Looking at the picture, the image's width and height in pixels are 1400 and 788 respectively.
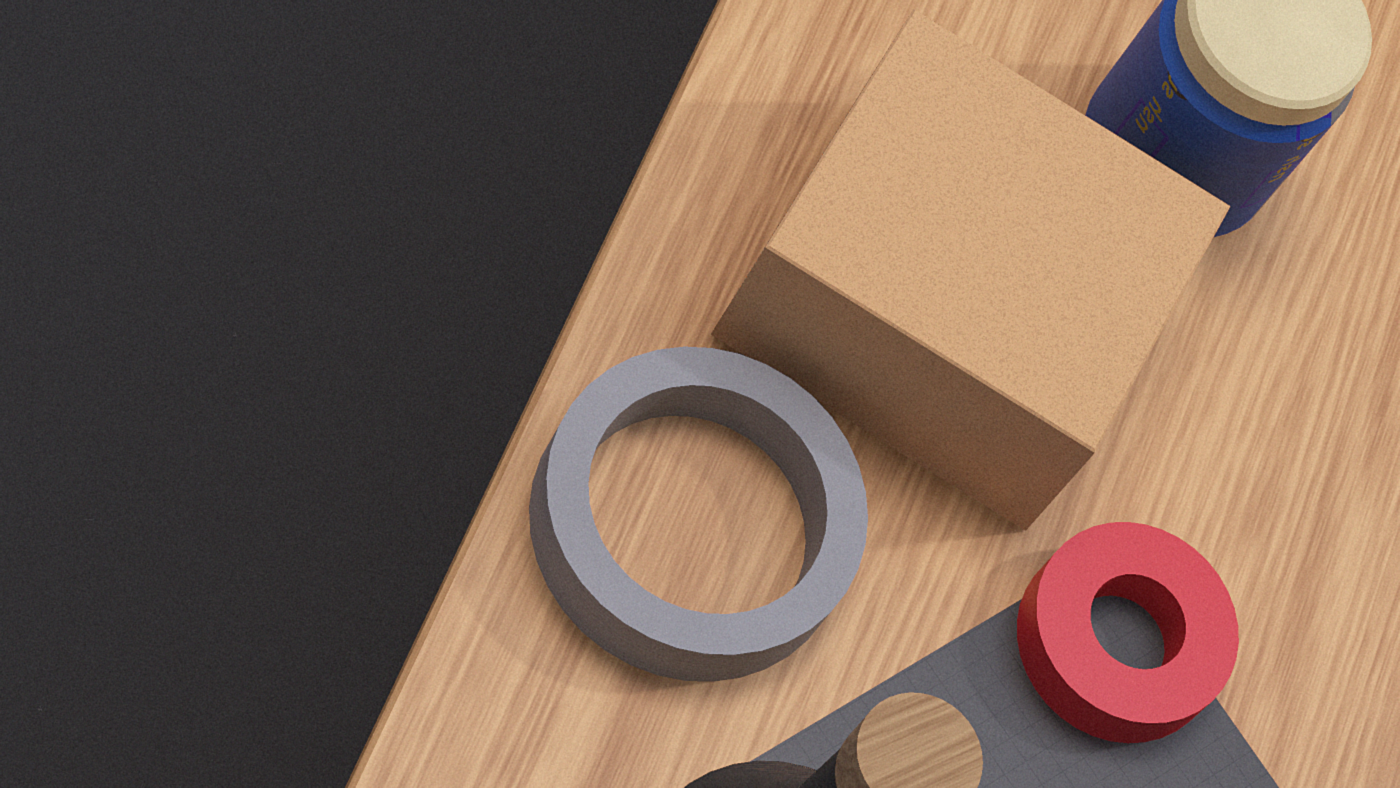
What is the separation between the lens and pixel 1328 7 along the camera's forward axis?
129.3 cm

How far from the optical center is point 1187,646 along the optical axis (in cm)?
127.3

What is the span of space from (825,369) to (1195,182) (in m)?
0.142

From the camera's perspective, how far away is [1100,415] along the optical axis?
49.02 inches

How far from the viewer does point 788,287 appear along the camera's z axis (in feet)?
4.103

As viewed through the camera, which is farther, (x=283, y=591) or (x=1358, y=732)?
(x=283, y=591)

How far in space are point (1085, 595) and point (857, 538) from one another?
7.7 centimetres

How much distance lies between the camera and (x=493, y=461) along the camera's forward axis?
6.730 ft

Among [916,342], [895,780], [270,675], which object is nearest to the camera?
[895,780]

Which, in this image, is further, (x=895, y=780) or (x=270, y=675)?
(x=270, y=675)

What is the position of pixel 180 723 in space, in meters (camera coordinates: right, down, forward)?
(-0.250, 0.158, 1.951)

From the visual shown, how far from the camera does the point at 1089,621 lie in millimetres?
1268

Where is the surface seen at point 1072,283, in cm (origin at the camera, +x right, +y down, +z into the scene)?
(11.6, -3.4, 126.2)

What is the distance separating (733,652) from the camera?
1.226 meters

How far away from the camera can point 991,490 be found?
1287mm

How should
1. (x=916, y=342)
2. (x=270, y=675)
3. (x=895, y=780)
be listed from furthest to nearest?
(x=270, y=675) → (x=916, y=342) → (x=895, y=780)

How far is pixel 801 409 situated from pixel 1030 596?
0.093 m

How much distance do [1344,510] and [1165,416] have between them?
67 mm

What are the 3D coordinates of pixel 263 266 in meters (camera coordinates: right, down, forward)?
(-0.222, -0.065, 2.062)

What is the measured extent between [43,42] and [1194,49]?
944 millimetres

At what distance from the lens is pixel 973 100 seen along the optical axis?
1.280 metres

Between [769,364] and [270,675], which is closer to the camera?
[769,364]

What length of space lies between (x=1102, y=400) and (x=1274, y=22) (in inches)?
5.44
